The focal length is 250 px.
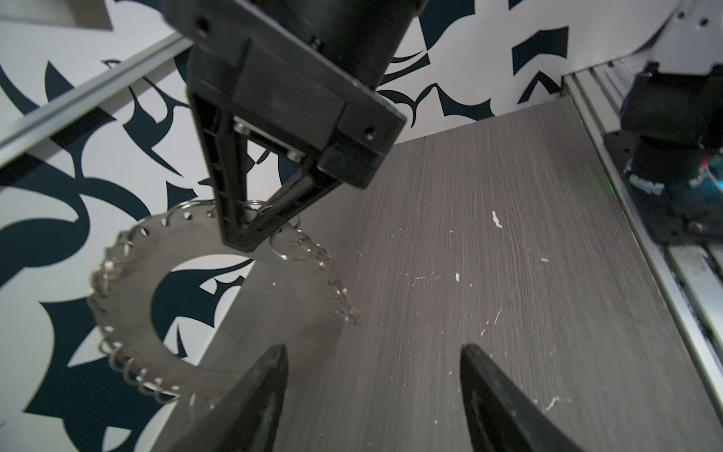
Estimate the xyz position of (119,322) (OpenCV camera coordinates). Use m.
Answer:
(-0.143, 0.057, 0.144)

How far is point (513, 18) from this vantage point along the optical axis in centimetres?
49.5

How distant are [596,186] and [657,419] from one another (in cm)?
26.5

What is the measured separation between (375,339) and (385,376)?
0.05 m

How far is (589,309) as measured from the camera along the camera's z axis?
28.3 centimetres

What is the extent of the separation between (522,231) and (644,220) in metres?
0.13

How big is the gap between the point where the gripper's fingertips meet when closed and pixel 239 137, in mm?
99

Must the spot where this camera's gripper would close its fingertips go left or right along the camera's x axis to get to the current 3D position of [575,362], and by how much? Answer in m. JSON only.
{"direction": "right", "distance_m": 0.213}

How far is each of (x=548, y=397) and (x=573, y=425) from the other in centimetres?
2.5

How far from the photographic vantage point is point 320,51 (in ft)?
0.27

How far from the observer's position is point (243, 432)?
68 millimetres

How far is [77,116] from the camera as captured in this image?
400mm

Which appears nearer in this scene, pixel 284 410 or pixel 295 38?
pixel 295 38

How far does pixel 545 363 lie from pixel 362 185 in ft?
1.01

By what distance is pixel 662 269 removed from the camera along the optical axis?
0.904 feet

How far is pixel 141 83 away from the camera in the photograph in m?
0.50

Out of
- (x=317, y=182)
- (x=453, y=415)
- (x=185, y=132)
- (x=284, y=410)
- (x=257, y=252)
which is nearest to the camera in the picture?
(x=317, y=182)

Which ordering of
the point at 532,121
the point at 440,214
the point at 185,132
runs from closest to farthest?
the point at 440,214, the point at 532,121, the point at 185,132

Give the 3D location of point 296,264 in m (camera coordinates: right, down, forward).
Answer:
(-0.045, 0.027, 0.152)

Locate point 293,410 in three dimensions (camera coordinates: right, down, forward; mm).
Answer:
(-110, 261, 361)

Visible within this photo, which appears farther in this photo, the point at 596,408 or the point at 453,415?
the point at 453,415

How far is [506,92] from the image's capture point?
59.3 centimetres

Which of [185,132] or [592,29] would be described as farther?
[185,132]

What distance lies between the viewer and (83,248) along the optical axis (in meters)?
0.41

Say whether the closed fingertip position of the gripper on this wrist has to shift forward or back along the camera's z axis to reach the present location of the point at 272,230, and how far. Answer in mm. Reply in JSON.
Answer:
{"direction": "forward", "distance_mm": 36}

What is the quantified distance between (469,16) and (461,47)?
52 millimetres

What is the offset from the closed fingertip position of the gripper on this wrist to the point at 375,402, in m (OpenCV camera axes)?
(0.007, 0.171, 0.227)
